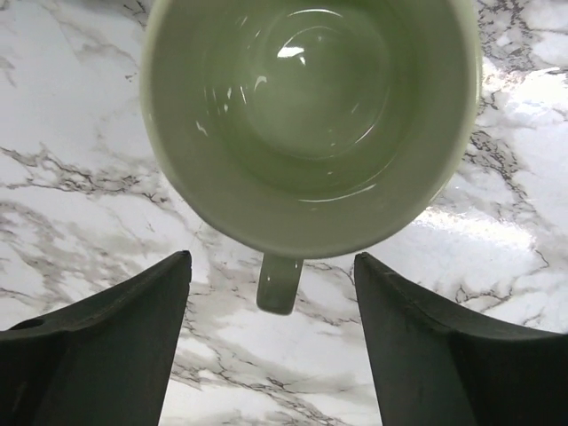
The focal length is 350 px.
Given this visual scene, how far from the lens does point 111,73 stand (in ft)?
0.581

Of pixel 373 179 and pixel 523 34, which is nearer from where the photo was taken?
pixel 373 179

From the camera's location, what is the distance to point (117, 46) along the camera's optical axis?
0.562 ft

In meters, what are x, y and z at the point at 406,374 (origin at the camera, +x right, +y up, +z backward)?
(0.030, -0.039, -0.087)

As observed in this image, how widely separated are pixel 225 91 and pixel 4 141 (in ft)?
0.489

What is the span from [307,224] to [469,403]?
68mm

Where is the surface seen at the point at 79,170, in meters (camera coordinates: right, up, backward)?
(-0.121, 0.027, -0.202)

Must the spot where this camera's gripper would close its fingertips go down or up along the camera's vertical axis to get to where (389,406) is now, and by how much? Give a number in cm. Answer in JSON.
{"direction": "down", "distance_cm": 3.7}

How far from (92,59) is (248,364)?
0.703ft

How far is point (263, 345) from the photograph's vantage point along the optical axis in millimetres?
243

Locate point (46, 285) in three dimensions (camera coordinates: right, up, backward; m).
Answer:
(-0.169, -0.048, -0.242)

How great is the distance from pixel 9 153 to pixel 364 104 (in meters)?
0.205

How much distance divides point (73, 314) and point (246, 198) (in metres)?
0.062

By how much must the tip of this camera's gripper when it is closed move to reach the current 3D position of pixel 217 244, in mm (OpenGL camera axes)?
(-35, 2, -63)

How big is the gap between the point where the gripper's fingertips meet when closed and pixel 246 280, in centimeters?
7.8

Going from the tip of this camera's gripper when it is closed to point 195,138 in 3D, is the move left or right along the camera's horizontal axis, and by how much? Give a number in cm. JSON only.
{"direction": "left", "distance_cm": 2.3}

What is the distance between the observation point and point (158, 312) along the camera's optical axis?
11.2 cm

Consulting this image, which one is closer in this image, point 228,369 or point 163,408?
point 228,369

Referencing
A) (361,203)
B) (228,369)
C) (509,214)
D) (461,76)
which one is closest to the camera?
(461,76)

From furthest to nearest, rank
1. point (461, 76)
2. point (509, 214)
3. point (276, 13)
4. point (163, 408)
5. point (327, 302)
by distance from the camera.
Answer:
point (163, 408), point (327, 302), point (509, 214), point (276, 13), point (461, 76)

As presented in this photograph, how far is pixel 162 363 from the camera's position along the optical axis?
116 millimetres

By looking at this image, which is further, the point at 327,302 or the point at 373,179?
the point at 327,302

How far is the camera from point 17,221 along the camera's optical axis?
22.3 centimetres

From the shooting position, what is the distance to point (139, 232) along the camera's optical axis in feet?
0.706

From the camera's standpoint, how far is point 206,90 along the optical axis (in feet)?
0.394

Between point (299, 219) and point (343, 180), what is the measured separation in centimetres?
4.1

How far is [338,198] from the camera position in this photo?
0.126 metres
